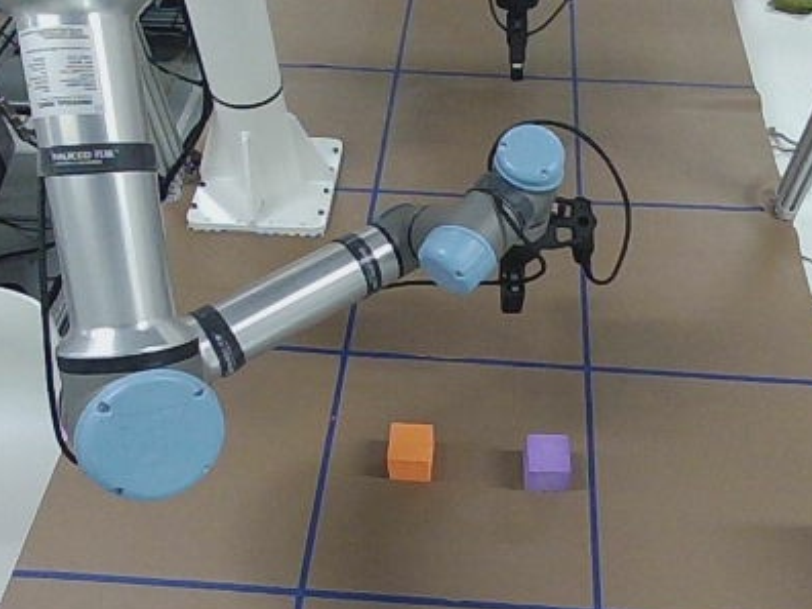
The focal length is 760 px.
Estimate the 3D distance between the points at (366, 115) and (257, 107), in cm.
39.2
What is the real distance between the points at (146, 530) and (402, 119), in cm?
99.1
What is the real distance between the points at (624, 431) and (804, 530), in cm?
28.4
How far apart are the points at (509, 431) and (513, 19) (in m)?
0.688
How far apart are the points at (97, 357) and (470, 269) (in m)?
0.375
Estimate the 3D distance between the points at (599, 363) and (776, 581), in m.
0.415
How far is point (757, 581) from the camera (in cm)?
103.0
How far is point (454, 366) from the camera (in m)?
1.236
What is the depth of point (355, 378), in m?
1.221
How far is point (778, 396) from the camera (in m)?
1.202
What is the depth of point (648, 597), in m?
1.015
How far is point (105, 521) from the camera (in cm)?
107.5
